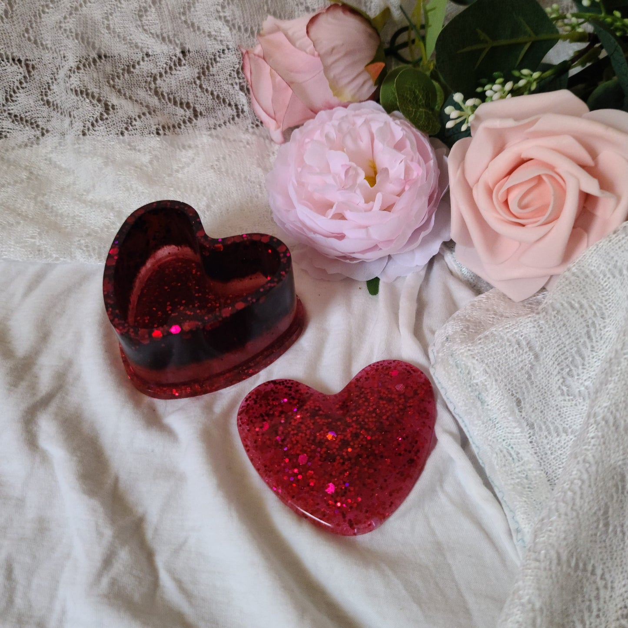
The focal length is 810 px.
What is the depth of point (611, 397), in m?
0.292
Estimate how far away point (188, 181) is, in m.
0.449
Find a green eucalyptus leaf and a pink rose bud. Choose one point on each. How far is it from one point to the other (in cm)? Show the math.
Green eucalyptus leaf: at (417, 100), depth ≈ 37.8 cm
Pink rose bud: at (310, 66), depth ≈ 39.6 cm
Gap in the image plane ≈ 5.5 cm
Depth gap = 39.6 - 37.8 = 1.8 cm
Total distance = √(gap in the image plane² + depth gap²) = √(5.5² + 1.8²) = 5.8 cm
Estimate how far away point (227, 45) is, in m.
0.455
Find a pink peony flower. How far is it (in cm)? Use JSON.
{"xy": [360, 193], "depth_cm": 36.6}
